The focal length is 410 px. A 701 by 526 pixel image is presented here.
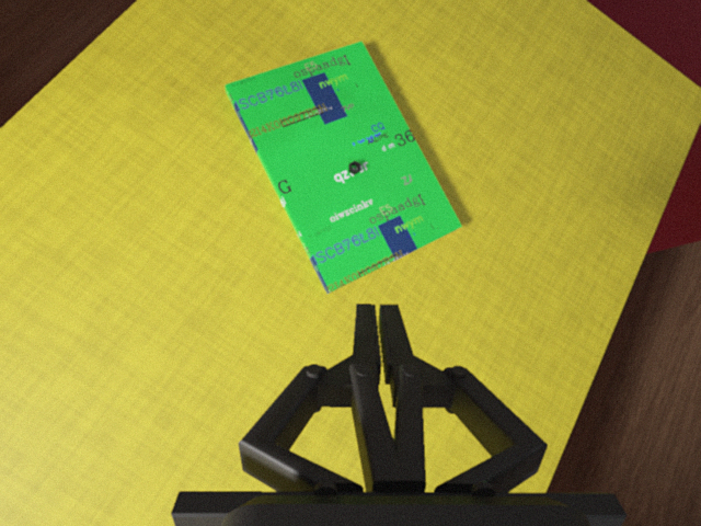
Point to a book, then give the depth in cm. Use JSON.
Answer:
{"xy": [317, 151], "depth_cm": 34.2}

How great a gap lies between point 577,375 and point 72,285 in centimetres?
41.1

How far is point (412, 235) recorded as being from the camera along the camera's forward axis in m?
0.345

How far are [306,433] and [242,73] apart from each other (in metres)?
0.298

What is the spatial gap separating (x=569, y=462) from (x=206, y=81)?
69.6 centimetres

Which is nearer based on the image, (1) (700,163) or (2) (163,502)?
(2) (163,502)

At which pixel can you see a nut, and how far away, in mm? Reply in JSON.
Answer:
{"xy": [354, 163], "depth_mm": 344}

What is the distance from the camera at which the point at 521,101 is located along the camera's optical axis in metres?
0.409

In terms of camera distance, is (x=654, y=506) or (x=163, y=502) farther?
(x=654, y=506)

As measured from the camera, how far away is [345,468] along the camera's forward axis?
1.014ft

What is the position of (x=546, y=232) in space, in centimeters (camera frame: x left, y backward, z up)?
(-18.2, -38.5, 2.8)

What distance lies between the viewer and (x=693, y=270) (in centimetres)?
63.6

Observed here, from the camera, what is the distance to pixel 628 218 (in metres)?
0.408

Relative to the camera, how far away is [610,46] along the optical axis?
44.8 cm

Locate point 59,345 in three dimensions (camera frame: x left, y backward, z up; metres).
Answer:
(0.201, -0.287, -0.057)

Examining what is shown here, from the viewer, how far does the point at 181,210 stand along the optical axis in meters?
0.321

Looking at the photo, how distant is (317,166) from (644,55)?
1.307 ft

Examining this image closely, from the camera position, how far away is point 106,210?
0.310 meters
